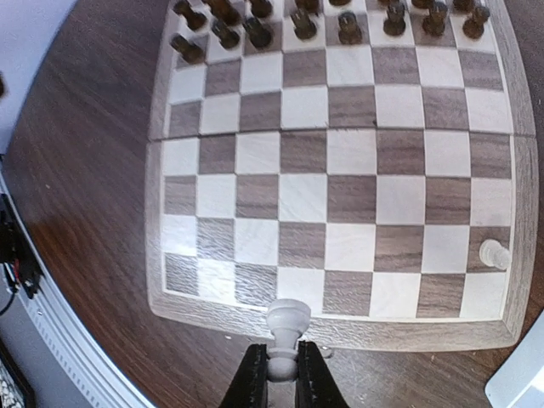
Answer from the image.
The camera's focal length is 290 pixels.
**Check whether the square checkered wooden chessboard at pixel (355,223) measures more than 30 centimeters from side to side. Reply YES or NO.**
NO

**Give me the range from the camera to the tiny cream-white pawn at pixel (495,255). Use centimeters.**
Around 12.6 centimeters

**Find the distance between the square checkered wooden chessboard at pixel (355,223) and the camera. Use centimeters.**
Around 17.0 centimeters

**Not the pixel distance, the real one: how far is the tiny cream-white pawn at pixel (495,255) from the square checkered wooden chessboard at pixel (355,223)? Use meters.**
Around 0.088 meters

